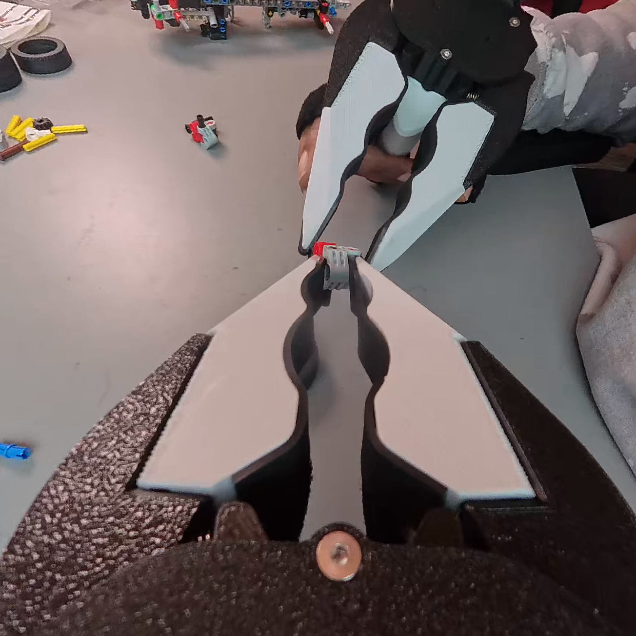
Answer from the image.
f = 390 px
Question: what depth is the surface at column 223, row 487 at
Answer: Roughly 2.6 inches.

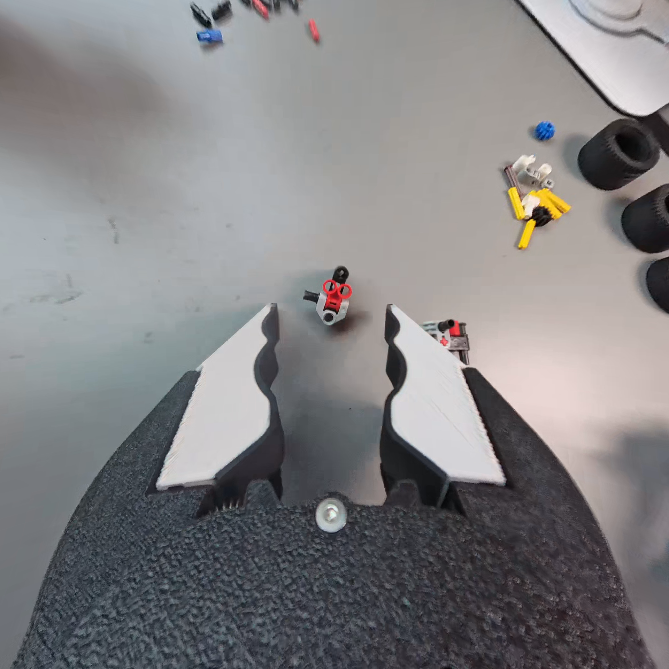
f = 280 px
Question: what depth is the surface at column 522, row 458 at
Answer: Roughly 2.6 inches.

